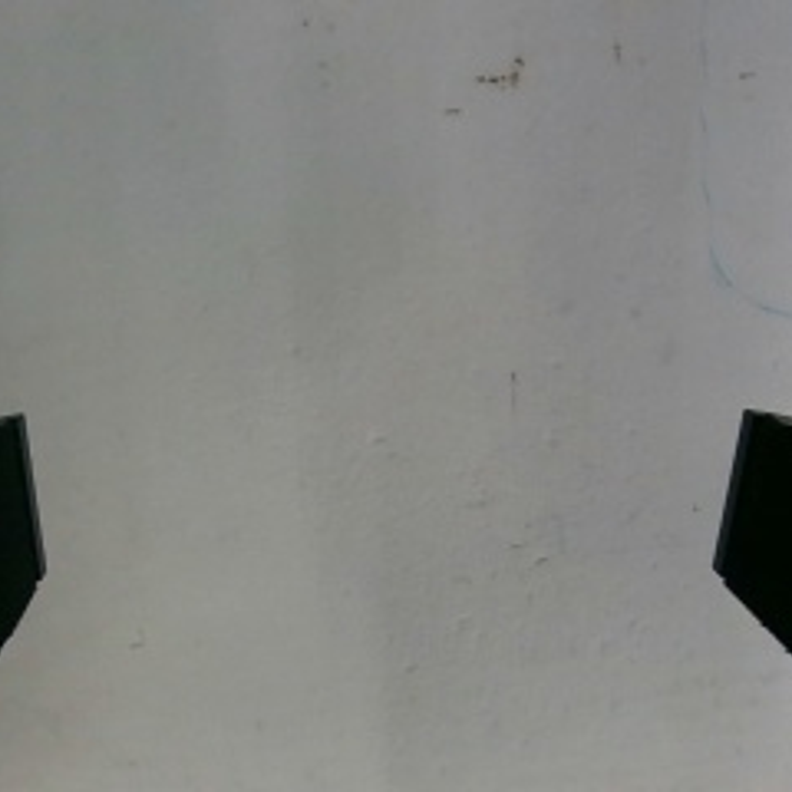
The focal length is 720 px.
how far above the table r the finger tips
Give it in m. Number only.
0.125
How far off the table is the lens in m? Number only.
0.234
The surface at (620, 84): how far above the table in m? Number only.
0.000
